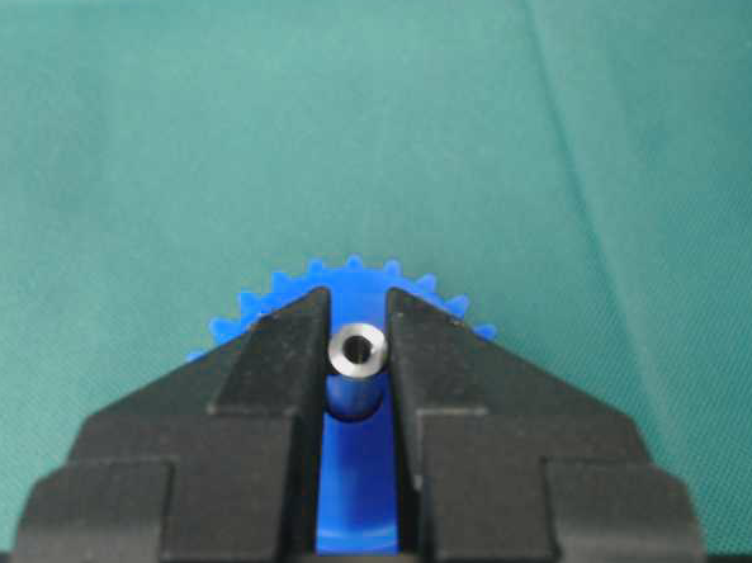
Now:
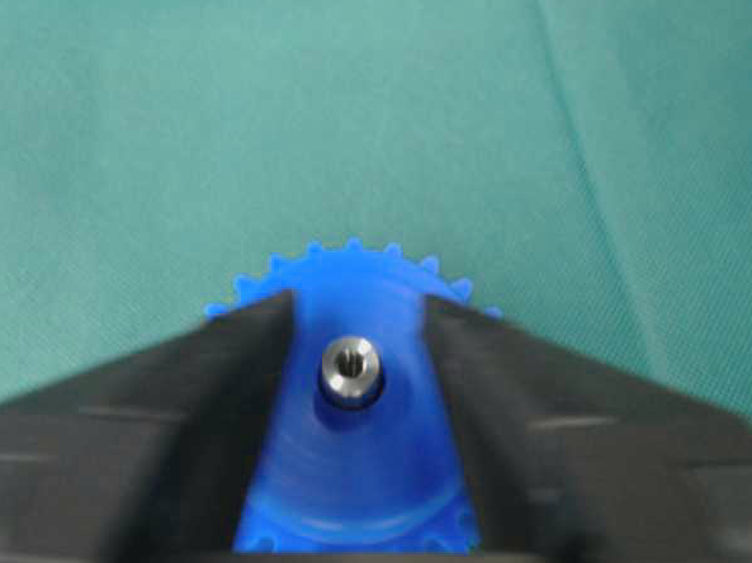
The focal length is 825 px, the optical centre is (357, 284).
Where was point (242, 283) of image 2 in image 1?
[245, 298]
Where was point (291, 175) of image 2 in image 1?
[293, 192]
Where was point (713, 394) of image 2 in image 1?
[700, 407]
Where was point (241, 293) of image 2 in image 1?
[243, 307]
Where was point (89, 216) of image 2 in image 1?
[98, 231]
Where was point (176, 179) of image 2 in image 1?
[182, 196]
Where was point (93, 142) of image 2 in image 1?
[101, 160]
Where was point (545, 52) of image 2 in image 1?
[540, 73]
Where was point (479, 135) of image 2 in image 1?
[476, 153]
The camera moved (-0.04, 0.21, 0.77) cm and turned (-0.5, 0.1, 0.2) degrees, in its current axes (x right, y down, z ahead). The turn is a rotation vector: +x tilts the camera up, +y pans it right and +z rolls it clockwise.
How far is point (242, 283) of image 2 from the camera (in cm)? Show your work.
In image 1: (245, 298)
Lens distortion: small
Corrected for the turn = (245, 298) rotated by (0.5, -0.1, -0.2) degrees = (244, 291)
Shift in y = 291 - 283 = 8 px, too small to triangulate
Depth by eye ≈ 19.2 cm
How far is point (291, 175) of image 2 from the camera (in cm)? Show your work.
In image 1: (293, 192)
Lens distortion: small
Corrected for the turn = (293, 192) rotated by (0.5, -0.1, -0.2) degrees = (291, 185)
Shift in y = 185 - 175 = 10 px
Pixels from centre = 185 - 284 = -99 px
Depth = (focal length × move down - pixels from centre × move ahead) / shift = (825 × 0.21 - (-99) × 0.77) / 10 = (173.25 - (-76.23)) / 10 = 249.48 / 10 = 24.9 cm
